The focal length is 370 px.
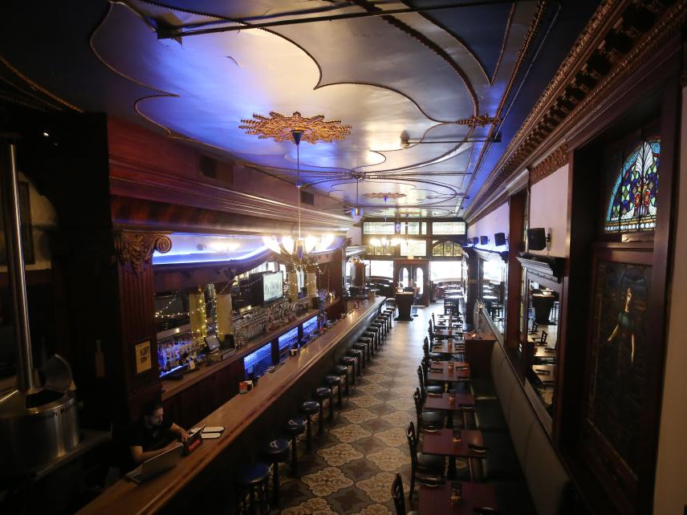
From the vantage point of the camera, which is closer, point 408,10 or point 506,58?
point 408,10

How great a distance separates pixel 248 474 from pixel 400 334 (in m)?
10.8

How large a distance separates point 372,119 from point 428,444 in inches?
164

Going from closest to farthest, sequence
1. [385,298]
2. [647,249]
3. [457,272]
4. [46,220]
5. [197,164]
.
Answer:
[647,249], [46,220], [197,164], [385,298], [457,272]

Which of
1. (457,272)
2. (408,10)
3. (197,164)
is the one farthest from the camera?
(457,272)

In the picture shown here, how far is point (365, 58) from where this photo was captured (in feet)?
9.06

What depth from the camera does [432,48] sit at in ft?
8.62

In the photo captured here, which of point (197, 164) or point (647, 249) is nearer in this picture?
point (647, 249)

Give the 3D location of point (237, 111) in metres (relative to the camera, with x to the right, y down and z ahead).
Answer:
(-1.10, -1.53, 3.84)

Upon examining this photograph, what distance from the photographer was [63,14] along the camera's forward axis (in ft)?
6.85

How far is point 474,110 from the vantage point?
401cm

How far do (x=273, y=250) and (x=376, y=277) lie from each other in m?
14.5

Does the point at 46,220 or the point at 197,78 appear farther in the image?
the point at 46,220

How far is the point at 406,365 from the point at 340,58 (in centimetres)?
952

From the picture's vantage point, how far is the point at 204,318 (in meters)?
7.45

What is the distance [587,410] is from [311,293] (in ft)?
32.0

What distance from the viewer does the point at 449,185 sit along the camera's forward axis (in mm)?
9517

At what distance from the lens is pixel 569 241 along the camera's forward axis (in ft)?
11.9

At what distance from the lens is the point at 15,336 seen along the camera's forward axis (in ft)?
11.7

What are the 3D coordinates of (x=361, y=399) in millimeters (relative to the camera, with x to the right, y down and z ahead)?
(400, 3201, 8376)

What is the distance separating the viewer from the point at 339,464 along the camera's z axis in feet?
19.3

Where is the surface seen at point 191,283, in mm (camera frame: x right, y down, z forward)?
(-2998, 514, 7235)

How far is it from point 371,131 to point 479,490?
4.26 meters
